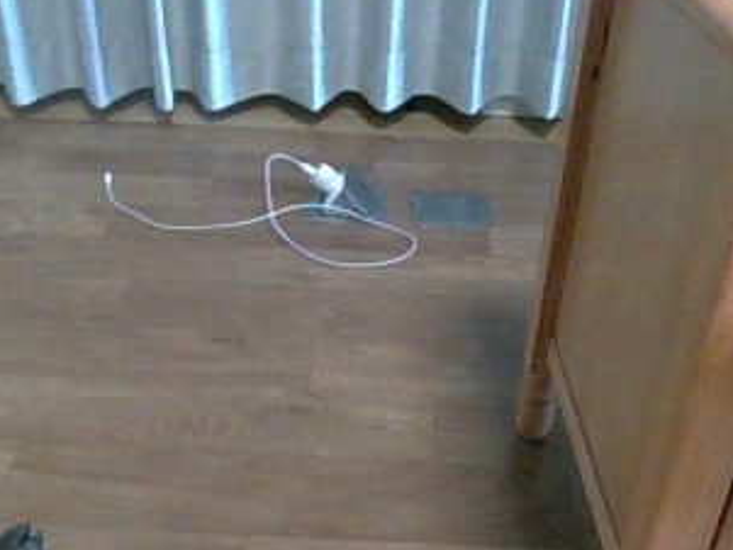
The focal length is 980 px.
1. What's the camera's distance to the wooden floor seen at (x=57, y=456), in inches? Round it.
Depth: 37 in.
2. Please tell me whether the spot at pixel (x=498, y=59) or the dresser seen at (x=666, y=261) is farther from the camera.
the spot at pixel (x=498, y=59)
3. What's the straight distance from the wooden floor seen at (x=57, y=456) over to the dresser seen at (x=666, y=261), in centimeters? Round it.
Roughly 63 cm.
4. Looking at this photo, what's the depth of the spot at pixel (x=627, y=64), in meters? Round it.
Around 0.68 m.
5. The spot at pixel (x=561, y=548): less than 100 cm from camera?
yes
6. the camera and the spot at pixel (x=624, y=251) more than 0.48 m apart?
yes
